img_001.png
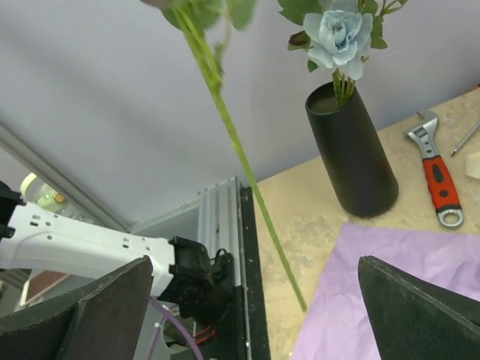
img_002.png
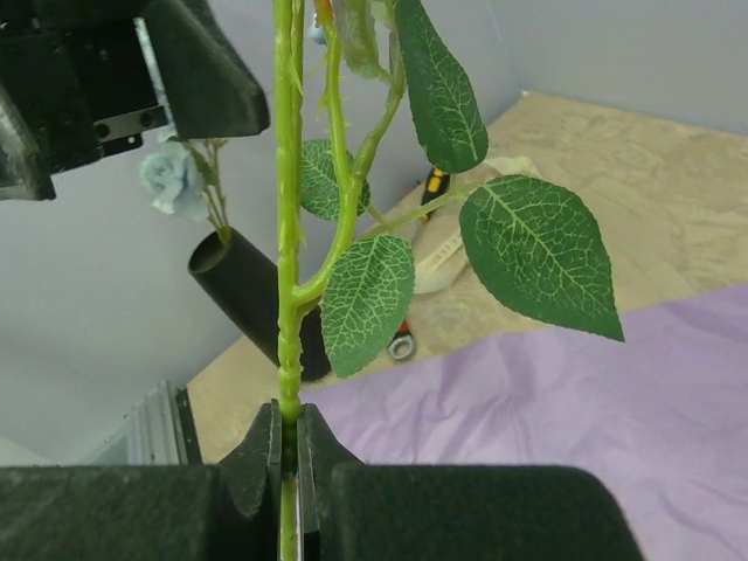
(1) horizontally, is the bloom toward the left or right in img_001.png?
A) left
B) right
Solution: B
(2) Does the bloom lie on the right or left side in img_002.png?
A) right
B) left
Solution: B
